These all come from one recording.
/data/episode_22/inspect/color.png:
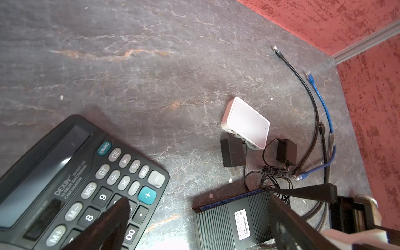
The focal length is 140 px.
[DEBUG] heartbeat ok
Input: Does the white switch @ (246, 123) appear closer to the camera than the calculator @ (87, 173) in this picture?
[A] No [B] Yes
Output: A
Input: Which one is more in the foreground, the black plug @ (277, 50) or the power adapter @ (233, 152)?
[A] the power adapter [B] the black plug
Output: A
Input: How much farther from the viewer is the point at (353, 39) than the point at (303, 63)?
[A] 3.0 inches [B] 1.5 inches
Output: A
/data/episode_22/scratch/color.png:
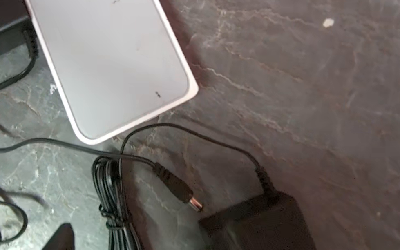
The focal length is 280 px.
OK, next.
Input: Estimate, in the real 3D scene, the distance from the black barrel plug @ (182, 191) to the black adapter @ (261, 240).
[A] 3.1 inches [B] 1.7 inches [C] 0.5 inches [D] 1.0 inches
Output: B
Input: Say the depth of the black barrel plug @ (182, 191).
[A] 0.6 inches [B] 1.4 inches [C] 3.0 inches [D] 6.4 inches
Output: D
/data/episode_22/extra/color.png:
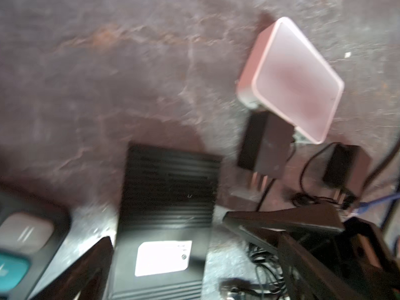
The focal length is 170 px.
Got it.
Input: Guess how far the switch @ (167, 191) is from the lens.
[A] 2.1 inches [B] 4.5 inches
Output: B
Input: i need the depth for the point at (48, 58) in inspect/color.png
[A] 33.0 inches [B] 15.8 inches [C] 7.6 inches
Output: C
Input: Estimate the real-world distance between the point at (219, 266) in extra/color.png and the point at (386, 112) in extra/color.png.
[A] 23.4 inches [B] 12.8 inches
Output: B
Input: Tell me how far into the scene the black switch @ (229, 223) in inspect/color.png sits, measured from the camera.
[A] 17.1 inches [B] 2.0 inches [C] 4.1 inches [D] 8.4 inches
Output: D
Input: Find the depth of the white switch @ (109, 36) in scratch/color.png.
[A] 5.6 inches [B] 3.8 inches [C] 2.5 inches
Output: A
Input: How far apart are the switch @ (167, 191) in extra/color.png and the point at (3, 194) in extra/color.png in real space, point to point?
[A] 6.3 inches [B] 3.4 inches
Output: B
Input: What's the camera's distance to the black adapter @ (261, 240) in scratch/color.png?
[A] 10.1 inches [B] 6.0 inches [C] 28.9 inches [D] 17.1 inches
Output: B
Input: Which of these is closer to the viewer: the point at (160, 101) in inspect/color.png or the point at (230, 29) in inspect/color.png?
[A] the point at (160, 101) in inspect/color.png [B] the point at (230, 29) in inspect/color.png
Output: A
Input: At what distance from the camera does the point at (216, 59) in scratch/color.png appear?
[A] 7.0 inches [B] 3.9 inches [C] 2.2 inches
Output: A
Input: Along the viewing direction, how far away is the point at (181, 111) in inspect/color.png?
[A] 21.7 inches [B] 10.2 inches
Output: B
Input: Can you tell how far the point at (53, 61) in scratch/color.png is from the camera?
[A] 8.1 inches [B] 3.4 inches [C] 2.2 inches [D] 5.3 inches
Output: D
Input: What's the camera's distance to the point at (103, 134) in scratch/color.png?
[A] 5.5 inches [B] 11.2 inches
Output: A
